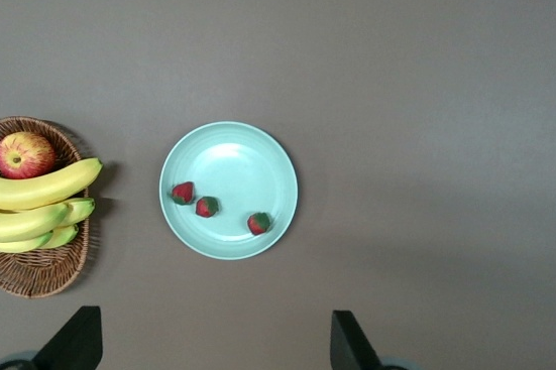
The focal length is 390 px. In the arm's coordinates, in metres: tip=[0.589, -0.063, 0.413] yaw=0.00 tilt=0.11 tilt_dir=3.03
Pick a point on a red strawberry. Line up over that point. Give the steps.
Red strawberry: at (259, 223)
Spot straight below the gripper: (266, 205)
Gap right in the image ≈ -0.008 m
Gap up in the image ≈ -0.022 m
Image right, in the arm's axes = (cos(yaw), sin(yaw)) = (cos(0.00), sin(0.00)) = (1.000, 0.000)
Image up, in the arm's axes = (-sin(yaw), cos(yaw)) = (0.000, 1.000)
Move = gap right × image right + gap up × image up = -0.008 × (1.000, 0.000) + (-0.022) × (0.000, 1.000) = (-0.008, -0.022) m
Goal = tip + move = (0.589, -0.063) + (-0.008, -0.022) = (0.581, -0.085) m
Distance to move = √((-0.008)² + (-0.022)²) = 0.023 m
Already lined up (within 0.02 m)? 0.023 ≥ 0.02, so no
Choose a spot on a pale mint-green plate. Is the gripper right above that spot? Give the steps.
Pale mint-green plate: at (234, 164)
Spot straight below the gripper: (266, 205)
Gap right in the image ≈ -0.045 m
Gap up in the image ≈ 0.060 m
Image right, in the arm's axes = (cos(yaw), sin(yaw)) = (cos(0.00), sin(0.00)) = (1.000, 0.000)
Image up, in the arm's axes = (-sin(yaw), cos(yaw)) = (0.000, 1.000)
Move = gap right × image right + gap up × image up = -0.045 × (1.000, 0.000) + 0.060 × (0.000, 1.000) = (-0.045, 0.060) m
Goal = tip + move = (0.589, -0.063) + (-0.045, 0.060) = (0.544, -0.003) m
Distance to move = √((-0.045)² + 0.060²) = 0.075 m
Lined up (within 0.02 m)? 0.075 ≥ 0.02, so no
